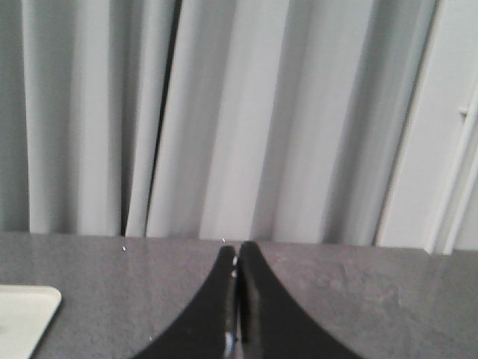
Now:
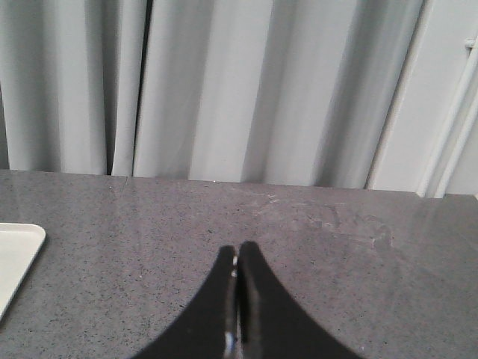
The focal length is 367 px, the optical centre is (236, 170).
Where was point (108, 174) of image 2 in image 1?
[122, 235]
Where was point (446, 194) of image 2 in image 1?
[454, 250]
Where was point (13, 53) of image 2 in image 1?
[40, 127]
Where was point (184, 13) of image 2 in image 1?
[194, 88]
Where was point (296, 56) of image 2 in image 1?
[297, 121]
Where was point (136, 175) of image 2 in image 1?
[148, 235]
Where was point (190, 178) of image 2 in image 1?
[200, 237]
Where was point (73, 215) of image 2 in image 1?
[88, 277]
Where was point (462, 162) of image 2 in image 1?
[467, 217]
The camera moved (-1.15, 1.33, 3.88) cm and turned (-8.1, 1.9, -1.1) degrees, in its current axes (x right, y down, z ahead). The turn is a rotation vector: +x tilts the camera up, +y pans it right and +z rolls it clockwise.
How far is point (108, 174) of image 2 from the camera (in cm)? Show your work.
In image 1: (122, 235)
Lens distortion: small
Corrected for the turn = (122, 235) rotated by (8.1, -1.9, 1.1) degrees = (110, 181)
Disparity in y = 181 − 174 = 7 px, too small to triangulate
Depth ≈ 78.9 cm
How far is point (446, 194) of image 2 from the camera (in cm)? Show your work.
In image 1: (454, 250)
Lens distortion: small
Corrected for the turn = (454, 250) rotated by (8.1, -1.9, 1.1) degrees = (433, 200)
Disparity in x = 433 − 446 = -13 px
Pixels from centre = 433 − 236 = 197 px
Depth = (focal length × move right − pixels from centre × move ahead) ÷ disparity = (367 × (-1.15) − 197 × 3.88) ÷ (-13) = (-422.05 − 764.36) ÷ (-13) = -1186.41 ÷ (-13) = 91.3 cm
